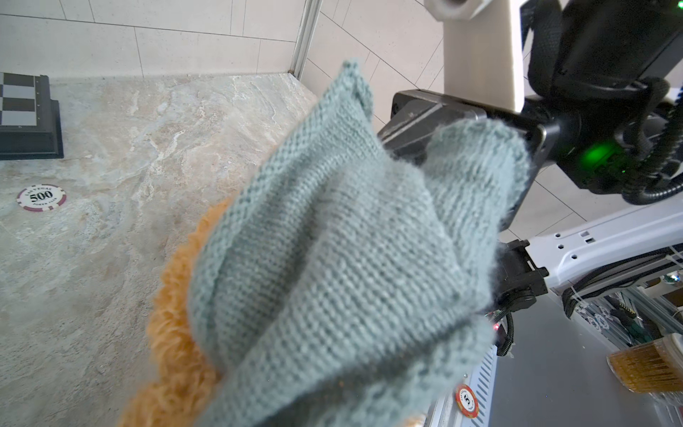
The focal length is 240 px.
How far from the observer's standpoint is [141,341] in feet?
0.84

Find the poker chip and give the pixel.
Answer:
(41,198)

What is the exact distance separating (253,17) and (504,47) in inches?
27.96

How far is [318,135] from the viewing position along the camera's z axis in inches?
2.82

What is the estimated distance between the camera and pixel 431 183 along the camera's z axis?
60 mm

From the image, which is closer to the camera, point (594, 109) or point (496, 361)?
point (594, 109)

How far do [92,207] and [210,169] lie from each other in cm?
16.6

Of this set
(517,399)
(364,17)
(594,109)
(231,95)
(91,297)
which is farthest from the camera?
(364,17)

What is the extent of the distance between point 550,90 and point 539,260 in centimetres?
26.8

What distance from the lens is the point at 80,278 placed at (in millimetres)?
264

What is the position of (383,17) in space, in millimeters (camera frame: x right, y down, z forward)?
(142, -519, 628)

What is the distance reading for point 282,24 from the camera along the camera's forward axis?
684 mm

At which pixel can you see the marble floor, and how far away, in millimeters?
(110, 129), 391 millimeters

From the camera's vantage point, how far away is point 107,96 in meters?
0.43

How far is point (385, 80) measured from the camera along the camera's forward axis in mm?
692

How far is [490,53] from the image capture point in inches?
4.85

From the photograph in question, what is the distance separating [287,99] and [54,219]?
0.55 meters

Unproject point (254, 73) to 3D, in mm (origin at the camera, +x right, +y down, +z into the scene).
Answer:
(-225, -431, 711)

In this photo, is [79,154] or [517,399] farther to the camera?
[517,399]
